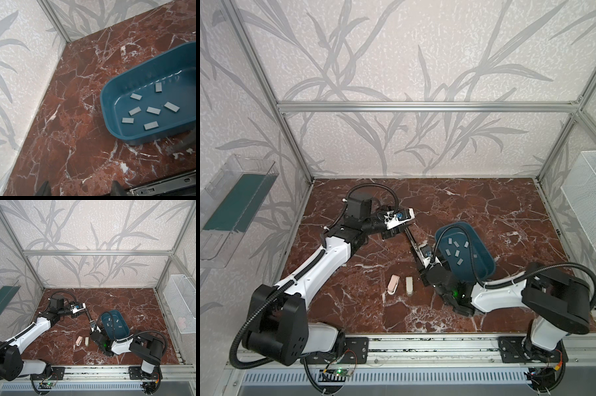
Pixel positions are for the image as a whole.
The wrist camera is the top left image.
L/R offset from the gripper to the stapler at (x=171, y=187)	right by 0.148 meters
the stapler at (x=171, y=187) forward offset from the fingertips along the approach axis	0.082 meters
